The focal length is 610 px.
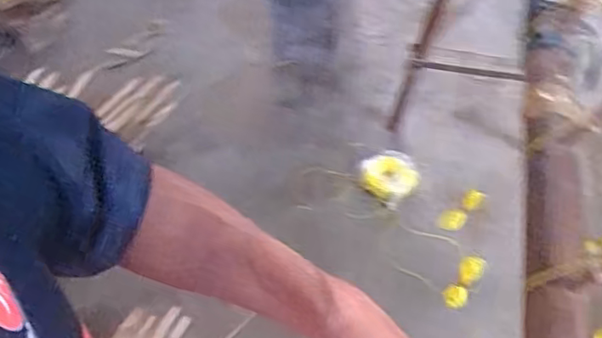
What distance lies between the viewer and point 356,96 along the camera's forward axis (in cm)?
173.5

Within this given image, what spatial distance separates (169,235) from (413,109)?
4.750 ft

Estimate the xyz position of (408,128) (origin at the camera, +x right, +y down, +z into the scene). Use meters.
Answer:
(0.310, -0.117, 1.763)

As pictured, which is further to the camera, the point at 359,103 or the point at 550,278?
the point at 359,103

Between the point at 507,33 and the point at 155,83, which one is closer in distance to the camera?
the point at 155,83

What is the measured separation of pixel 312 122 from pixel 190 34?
1.723 feet

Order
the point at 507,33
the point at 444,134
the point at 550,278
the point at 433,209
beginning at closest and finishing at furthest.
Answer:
1. the point at 550,278
2. the point at 433,209
3. the point at 444,134
4. the point at 507,33

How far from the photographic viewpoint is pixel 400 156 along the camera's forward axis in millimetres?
1588

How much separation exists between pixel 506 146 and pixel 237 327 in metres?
0.851

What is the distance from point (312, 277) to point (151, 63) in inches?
60.46

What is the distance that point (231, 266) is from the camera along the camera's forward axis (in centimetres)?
36.5

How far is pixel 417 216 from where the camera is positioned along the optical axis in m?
1.496

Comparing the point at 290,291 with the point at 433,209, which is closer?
the point at 290,291

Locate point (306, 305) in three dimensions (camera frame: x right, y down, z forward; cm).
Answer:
(0.3, 7.7, 34.6)

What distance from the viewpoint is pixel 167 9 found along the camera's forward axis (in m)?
1.990

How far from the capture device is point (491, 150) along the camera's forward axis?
5.364ft

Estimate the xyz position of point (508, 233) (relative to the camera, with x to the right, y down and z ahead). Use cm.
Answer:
(47.8, 14.8, 141.0)

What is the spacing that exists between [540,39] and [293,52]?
118.4 cm

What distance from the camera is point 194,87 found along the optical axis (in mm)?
1787

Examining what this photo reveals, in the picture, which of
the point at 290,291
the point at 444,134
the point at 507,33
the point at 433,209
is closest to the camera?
the point at 290,291

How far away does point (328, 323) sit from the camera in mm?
334

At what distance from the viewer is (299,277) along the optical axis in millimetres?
347

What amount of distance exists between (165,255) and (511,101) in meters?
1.430
